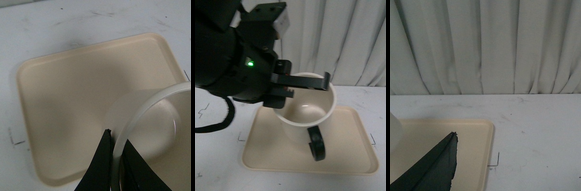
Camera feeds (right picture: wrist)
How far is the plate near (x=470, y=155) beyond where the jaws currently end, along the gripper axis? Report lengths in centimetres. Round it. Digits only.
21

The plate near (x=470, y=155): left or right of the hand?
left

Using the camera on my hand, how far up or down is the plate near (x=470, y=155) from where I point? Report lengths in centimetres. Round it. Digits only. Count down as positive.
26

